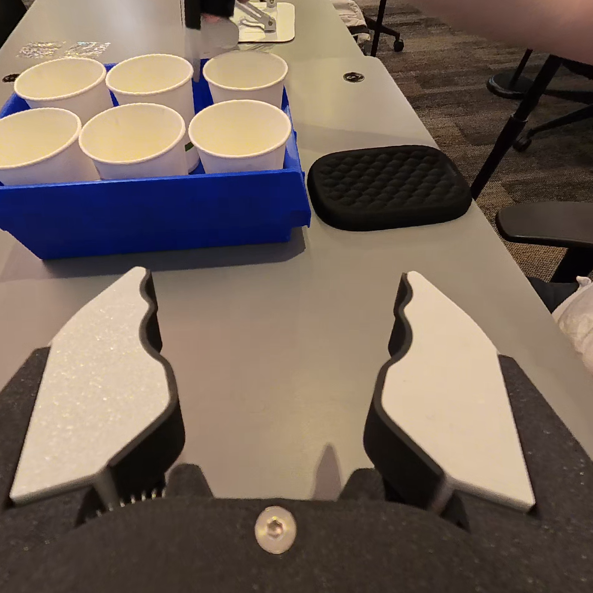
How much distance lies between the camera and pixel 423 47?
2230 millimetres

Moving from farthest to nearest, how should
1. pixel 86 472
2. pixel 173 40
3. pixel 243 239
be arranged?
pixel 173 40, pixel 243 239, pixel 86 472

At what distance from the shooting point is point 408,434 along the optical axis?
0.069 m

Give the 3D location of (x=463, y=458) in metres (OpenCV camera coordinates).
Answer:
(0.030, 0.029, 0.066)

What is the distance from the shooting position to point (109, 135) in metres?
0.305

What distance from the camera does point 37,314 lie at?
12.40 inches

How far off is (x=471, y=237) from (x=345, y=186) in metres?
0.148

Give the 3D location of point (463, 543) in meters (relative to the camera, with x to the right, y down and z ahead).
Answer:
(0.023, 0.034, 0.051)

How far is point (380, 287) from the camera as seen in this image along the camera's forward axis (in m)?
0.346

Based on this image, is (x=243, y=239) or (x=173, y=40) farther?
(x=173, y=40)

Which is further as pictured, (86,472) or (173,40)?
(173,40)

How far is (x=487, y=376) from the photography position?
83mm

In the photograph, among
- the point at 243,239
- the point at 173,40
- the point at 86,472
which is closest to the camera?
the point at 86,472

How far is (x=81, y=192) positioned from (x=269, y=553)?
30.8 centimetres

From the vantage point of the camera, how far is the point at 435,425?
2.80 inches

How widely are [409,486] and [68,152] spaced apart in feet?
1.112

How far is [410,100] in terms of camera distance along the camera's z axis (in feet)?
6.174

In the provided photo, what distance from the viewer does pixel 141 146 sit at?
12.67 inches

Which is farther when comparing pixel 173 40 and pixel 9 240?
pixel 173 40

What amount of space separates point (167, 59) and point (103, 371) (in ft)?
1.364

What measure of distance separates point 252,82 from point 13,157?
9.56 inches

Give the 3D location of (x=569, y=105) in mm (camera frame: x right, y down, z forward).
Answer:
(1432, -1014, 1862)

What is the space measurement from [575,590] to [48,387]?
9.7 cm
